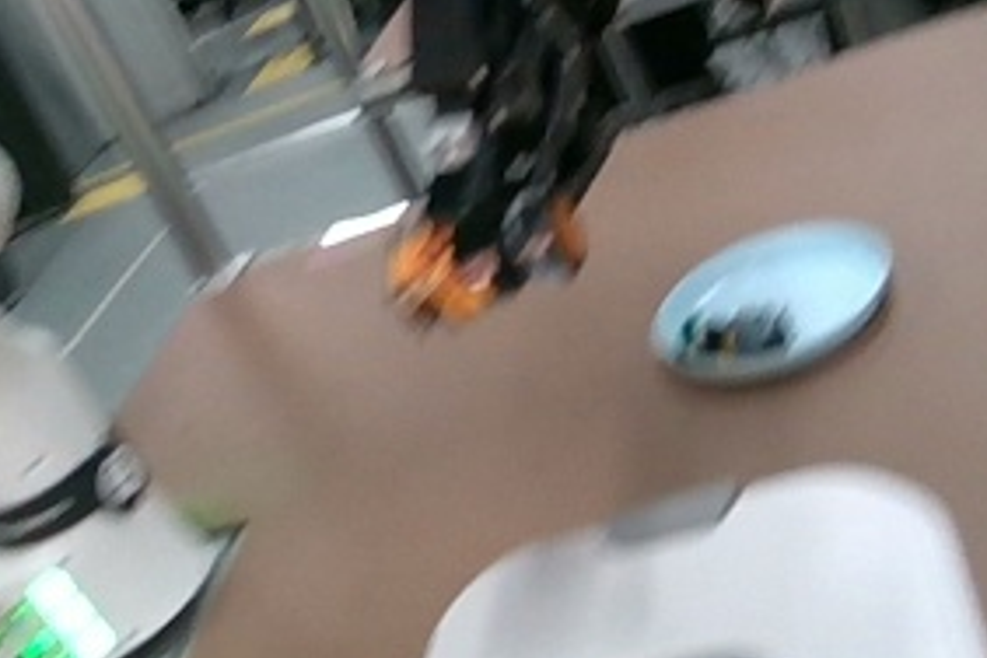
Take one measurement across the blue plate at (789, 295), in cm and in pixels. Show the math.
Real size ≈ 18.9 cm
Edge pixels: (652, 346), (891, 266)
Size in the image = √((891 - 652)² + (346 - 266)²) = 252 px
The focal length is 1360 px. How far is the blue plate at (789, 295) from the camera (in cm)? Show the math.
Depth = focal length × real size / size in the image = 1360 × 18.9 / 252 = 102.0 cm
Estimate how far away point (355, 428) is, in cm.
119.7
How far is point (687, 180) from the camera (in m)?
1.35
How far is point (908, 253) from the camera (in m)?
1.05
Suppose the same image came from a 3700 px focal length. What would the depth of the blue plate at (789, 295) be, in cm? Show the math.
Depth = focal length × real size / size in the image = 3700 × 18.9 / 252 = 277.5 cm
